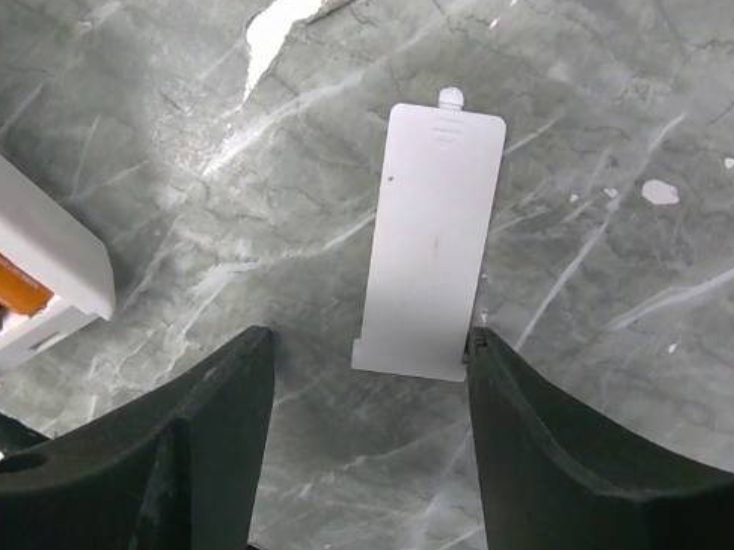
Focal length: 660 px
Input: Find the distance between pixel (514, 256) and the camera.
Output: Approx. 145 mm
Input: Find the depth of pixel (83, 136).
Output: Approx. 139 mm
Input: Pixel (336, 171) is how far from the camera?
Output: Approx. 139 mm
